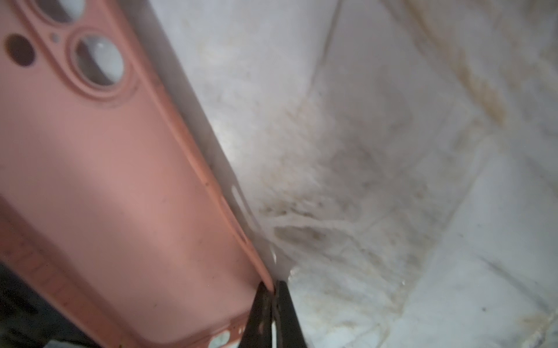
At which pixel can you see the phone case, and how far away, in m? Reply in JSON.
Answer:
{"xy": [120, 180], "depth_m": 0.076}

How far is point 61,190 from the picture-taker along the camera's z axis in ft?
0.252

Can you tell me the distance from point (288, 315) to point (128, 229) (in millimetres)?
73

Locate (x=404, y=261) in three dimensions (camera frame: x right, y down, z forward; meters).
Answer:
(0.061, 0.035, 0.093)

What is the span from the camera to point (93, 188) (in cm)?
7.7

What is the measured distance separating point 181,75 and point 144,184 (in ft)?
0.136

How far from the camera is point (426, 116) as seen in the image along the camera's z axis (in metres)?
0.072

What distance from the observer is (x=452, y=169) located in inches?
3.07

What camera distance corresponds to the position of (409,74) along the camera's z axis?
0.220 feet

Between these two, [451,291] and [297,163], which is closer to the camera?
[297,163]

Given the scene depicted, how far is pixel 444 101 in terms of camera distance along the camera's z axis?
0.229ft

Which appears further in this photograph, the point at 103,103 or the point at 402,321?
the point at 402,321

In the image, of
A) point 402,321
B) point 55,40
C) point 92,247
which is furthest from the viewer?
point 402,321

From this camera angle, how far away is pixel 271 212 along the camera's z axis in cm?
8.5

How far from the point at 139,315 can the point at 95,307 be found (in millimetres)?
21

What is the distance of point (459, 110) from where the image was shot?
71mm

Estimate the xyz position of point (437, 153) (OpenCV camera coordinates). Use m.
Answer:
(0.063, -0.011, 0.076)

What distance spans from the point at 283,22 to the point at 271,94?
0.020 m
